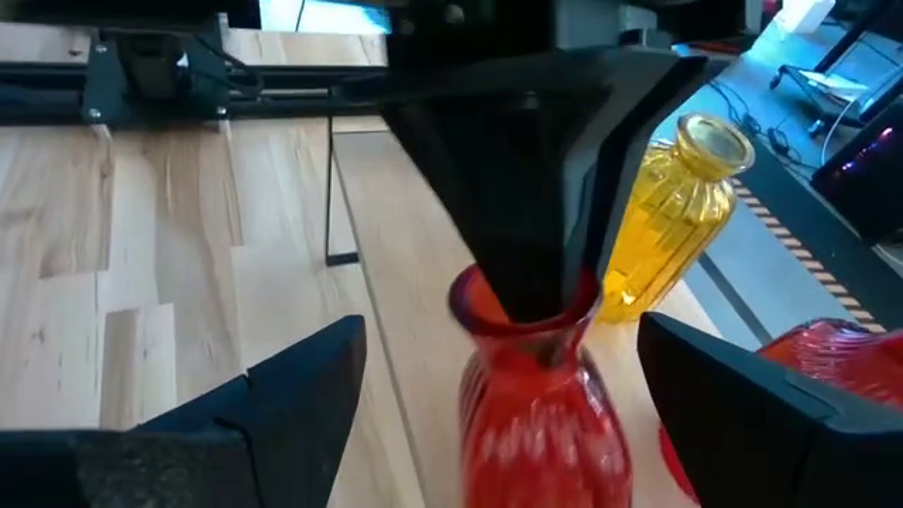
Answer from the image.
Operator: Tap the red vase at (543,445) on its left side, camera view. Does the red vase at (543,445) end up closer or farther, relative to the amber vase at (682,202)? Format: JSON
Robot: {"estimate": "closer"}
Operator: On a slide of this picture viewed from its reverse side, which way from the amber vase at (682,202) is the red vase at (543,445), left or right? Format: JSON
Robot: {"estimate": "right"}
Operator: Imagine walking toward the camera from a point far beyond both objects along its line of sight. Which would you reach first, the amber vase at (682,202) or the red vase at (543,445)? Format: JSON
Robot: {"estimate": "the amber vase"}
